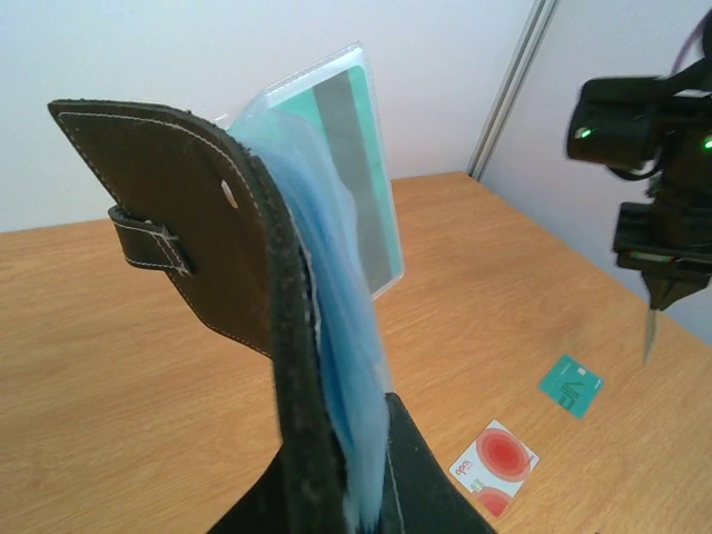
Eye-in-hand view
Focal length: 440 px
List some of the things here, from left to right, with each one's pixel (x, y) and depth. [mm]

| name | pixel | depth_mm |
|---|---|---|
| green card | [335, 96] | 121 |
| red and white card | [496, 465] | 406 |
| green card | [573, 386] | 505 |

